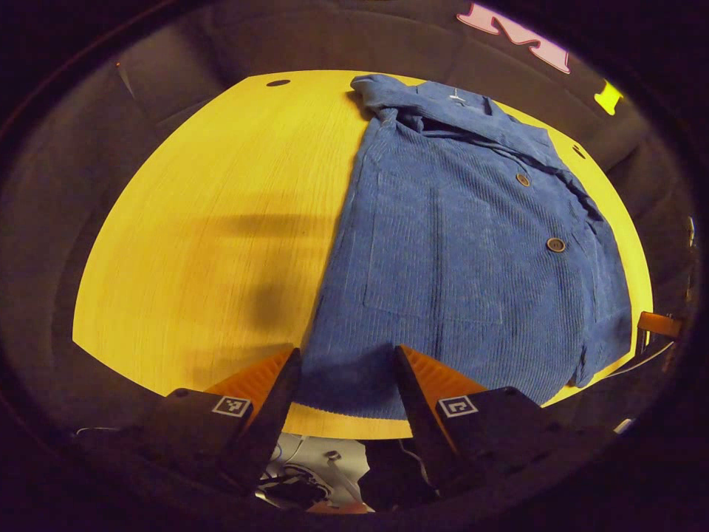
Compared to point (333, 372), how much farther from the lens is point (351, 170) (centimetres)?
Depth-wise, point (351, 170) exceeds point (333, 372) by 7.3 cm.

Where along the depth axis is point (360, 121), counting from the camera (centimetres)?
Point (360, 121) is at a depth of 26.5 cm.

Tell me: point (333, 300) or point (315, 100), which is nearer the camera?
From the camera's viewpoint, the closer of point (333, 300) and point (315, 100) is point (333, 300).

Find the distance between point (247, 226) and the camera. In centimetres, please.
From where the picture was taken, point (247, 226) is about 18.5 cm away.

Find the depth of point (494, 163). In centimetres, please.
Relative to the camera, point (494, 163) sits at a depth of 23.2 cm.

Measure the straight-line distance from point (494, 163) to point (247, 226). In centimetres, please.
The straight-line distance between point (494, 163) and point (247, 226) is 29.1 cm.

